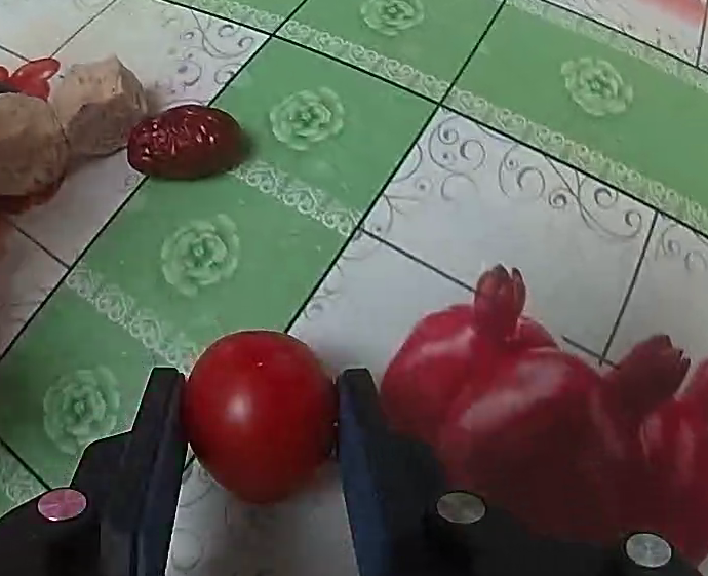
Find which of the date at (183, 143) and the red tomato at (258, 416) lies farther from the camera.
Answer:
My answer is the date.
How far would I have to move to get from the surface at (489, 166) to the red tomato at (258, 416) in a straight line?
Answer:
Approximately 0.09 m.
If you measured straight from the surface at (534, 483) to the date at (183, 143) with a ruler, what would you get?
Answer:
roughly 0.12 m
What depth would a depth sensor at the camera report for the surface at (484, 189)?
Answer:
I'd say 0.16 m.
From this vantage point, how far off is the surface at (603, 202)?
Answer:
0.16 m or so.
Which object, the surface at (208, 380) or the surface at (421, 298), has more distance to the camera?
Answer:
The surface at (421, 298), I'd say.
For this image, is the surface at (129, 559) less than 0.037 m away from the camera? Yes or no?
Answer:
no
